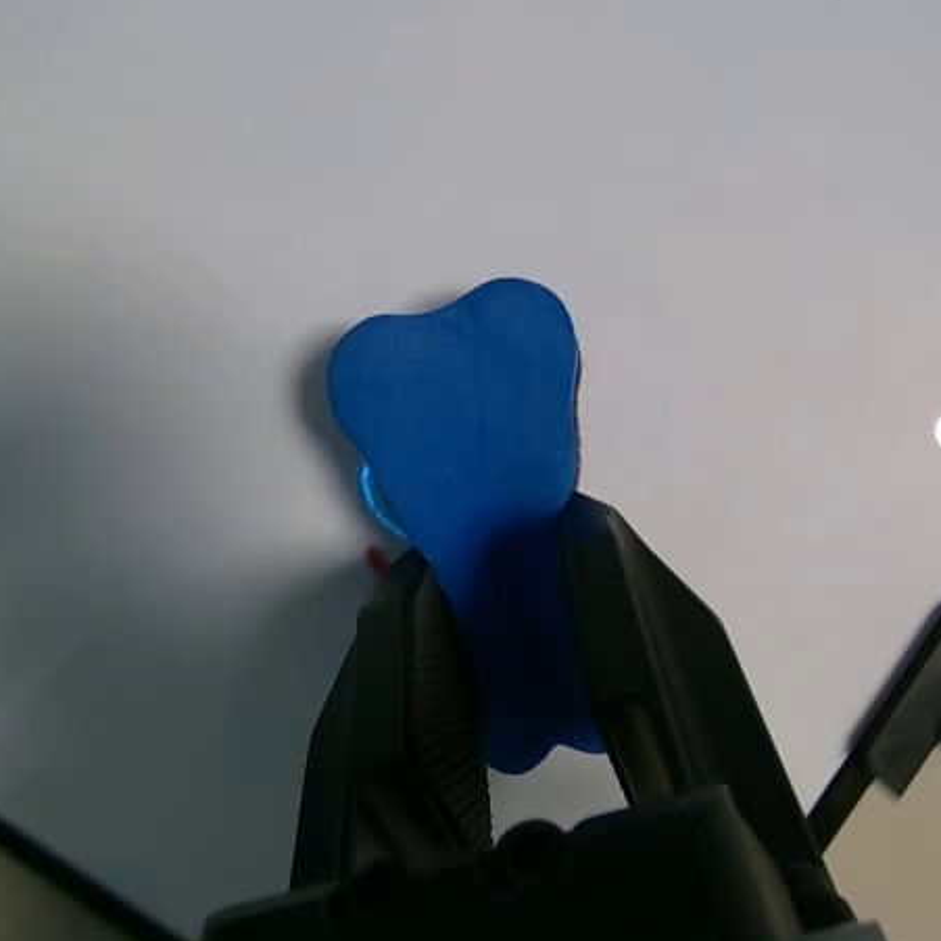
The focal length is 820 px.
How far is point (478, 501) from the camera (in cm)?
12.9
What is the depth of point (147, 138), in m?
0.159
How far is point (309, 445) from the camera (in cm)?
16.1
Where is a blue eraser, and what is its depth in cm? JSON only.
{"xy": [468, 453], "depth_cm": 12.9}
